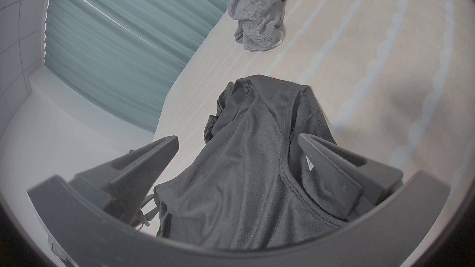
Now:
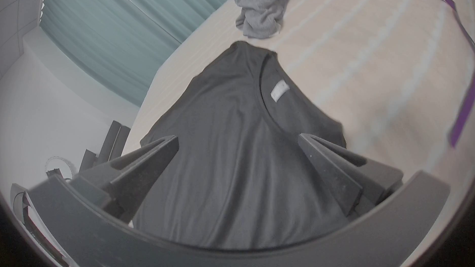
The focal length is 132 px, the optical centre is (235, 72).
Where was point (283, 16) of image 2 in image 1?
[283, 21]
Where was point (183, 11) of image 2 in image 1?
[182, 32]
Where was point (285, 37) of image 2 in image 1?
[290, 44]
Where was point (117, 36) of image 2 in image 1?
[122, 67]
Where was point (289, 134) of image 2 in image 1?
hidden
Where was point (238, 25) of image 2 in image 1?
[238, 39]
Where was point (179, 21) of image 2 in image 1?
[180, 43]
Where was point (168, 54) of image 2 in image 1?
[175, 77]
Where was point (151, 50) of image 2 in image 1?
[157, 76]
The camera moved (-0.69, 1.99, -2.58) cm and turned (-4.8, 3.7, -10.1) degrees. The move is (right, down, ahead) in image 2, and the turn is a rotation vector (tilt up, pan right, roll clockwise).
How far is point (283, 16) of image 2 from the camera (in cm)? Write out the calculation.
Match in image 1: (283, 21)
Lens distortion: small
With the camera's turn undone = (283, 21) rotated by (4.8, -3.7, 10.1) degrees = (284, 18)
Parallax in y = 18 - 16 = 2 px, too small to triangulate
Depth by eye ~ 32.6 cm
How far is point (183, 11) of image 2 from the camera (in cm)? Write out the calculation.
Match in image 1: (182, 32)
Lens distortion: too large to triangulate
Depth by eye ~ 134.3 cm
